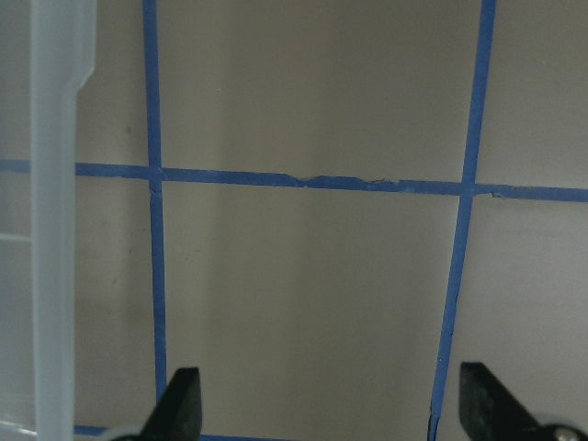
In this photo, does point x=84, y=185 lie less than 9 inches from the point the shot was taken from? no
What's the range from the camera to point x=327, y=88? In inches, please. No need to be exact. The depth is 12 inches.
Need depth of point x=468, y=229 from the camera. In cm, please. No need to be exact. About 33 centimeters from the camera.
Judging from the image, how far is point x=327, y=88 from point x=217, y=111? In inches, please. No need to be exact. Somewhere around 3 inches.
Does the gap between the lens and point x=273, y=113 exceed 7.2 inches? yes
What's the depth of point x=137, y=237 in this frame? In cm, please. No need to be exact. It's roughly 34 centimeters from the lens.
